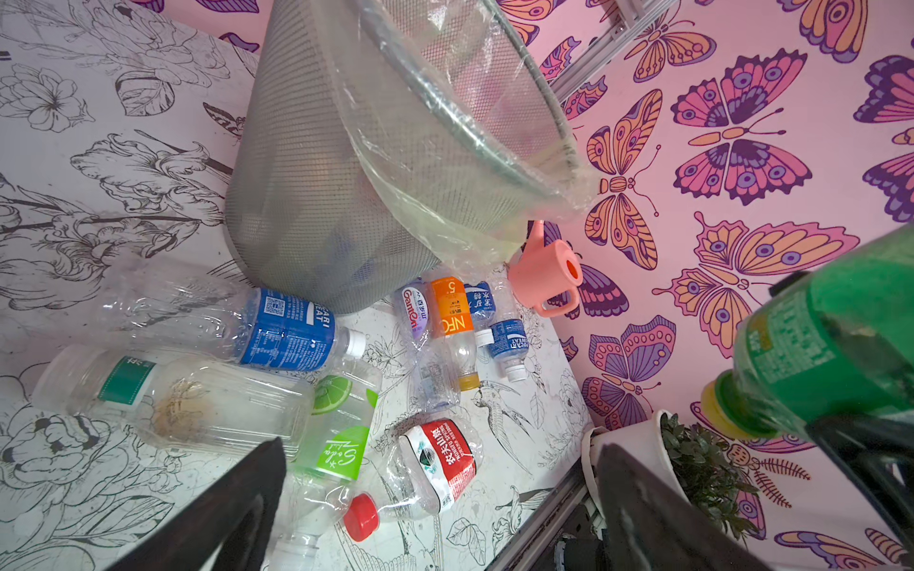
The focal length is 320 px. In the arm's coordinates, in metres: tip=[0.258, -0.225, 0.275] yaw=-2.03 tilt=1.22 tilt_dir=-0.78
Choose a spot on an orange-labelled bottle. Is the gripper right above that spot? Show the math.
Orange-labelled bottle: at (452, 317)
Where the gripper would land: (228, 504)
Offset right in the picture ≈ 0.197 m
Offset up in the picture ≈ 0.209 m
Picture right, in the arm's axes = (cos(yaw), sin(yaw)) = (cos(-2.03), sin(-2.03)) = (-0.443, -0.896)
Picture up, in the arm's axes = (-sin(yaw), cos(yaw)) = (0.896, -0.443)
Move = offset right × picture right + offset up × picture up = 0.197 × (-0.443, -0.896) + 0.209 × (0.896, -0.443) = (0.100, -0.269) m
Target = tip + move = (0.258, -0.225) + (0.100, -0.269) = (0.358, -0.494) m
Length of the move = √(0.100² + (-0.269)²) = 0.287 m
Lined up (within 0.02 m)? 0.287 ≥ 0.02, so no
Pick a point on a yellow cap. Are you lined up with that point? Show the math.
Yellow cap: at (718, 410)
Where the gripper would land: (228, 504)
Offset right in the picture ≈ 0.171 m
Offset up in the picture ≈ 0.035 m
Picture right, in the arm's axes = (cos(yaw), sin(yaw)) = (cos(-2.03), sin(-2.03)) = (-0.443, -0.896)
Picture up, in the arm's axes = (-sin(yaw), cos(yaw)) = (0.896, -0.443)
Move = offset right × picture right + offset up × picture up = 0.171 × (-0.443, -0.896) + 0.035 × (0.896, -0.443) = (-0.044, -0.169) m
Target = tip + move = (0.258, -0.225) + (-0.044, -0.169) = (0.214, -0.394) m
Length of the move = √((-0.044)² + (-0.169)²) = 0.175 m
Lined up (within 0.02 m)? 0.175 ≥ 0.02, so no
